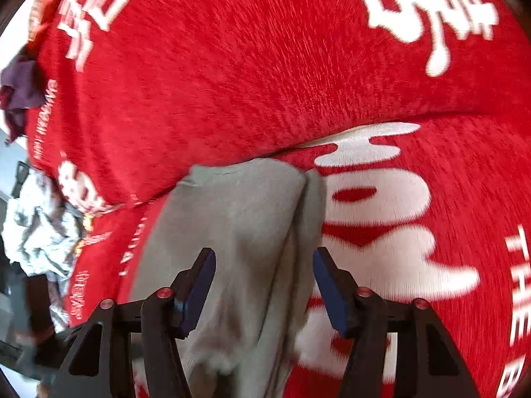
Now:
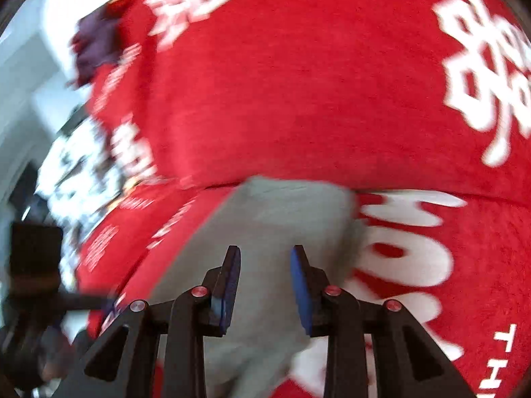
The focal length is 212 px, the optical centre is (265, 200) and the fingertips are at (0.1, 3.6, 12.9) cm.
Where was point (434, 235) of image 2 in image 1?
[399, 164]
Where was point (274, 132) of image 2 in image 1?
[195, 114]
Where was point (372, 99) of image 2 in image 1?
[286, 43]
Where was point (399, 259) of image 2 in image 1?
[369, 199]
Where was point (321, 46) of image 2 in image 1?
[222, 10]
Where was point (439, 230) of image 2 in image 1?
[402, 158]
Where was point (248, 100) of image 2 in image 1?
[162, 92]
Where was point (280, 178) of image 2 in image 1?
[216, 161]
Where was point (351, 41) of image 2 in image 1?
out of view
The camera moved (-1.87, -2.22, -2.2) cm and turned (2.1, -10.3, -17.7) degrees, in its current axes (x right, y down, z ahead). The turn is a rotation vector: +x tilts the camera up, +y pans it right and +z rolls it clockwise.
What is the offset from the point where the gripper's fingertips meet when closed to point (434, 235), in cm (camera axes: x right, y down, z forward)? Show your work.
Same point in image 1: (399, 164)
Lens distortion: too large to triangulate
Estimated depth ≈ 18.7 cm
Right of the camera ≈ 20.0 cm
Down from the camera ≈ 4.1 cm
From the fingertips = (right, down, depth) − fingertips = (20.0, 4.1, 18.7) − (0.1, 3.6, 12.9) = (19.9, 0.5, 5.8) cm
Between the fingers? no
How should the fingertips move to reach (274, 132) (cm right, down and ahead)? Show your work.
Same point in image 1: (195, 114)
Lens distortion: too large to triangulate
Estimated depth ≈ 27.2 cm
Right of the camera ≈ 1.3 cm
Down from the camera ≈ -9.0 cm
From the fingertips = (right, down, depth) − fingertips = (1.3, -9.0, 27.2) − (0.1, 3.6, 12.9) = (1.2, -12.6, 14.3) cm
Between the fingers? no
